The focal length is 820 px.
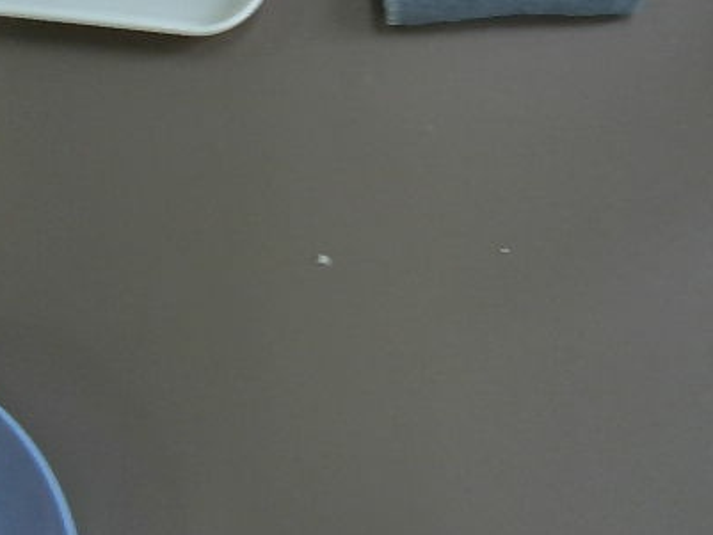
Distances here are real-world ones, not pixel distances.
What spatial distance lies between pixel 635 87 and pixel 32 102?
0.939 ft

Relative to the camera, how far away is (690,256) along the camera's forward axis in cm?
38.2

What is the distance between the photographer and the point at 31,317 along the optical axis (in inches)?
14.92

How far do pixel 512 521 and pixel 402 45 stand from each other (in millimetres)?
224

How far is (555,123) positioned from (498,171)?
0.036 metres

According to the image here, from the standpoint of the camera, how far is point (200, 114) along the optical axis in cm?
38.4

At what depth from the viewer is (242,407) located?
14.82 inches

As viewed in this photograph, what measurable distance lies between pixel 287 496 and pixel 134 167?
0.166 meters

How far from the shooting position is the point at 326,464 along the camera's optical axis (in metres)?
0.375

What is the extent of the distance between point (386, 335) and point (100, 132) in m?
0.165

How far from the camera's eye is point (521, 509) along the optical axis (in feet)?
1.228

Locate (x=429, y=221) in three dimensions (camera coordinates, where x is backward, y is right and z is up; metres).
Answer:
(-0.382, 0.034, 0.022)

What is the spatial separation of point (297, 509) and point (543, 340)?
5.27 inches

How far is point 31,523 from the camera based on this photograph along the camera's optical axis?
35.7cm

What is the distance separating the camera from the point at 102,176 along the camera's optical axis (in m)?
0.383

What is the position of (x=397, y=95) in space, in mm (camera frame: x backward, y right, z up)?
(-385, 19, 82)

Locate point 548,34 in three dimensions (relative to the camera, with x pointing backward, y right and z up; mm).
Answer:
(-388, 92, 112)

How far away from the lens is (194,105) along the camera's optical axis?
385 mm
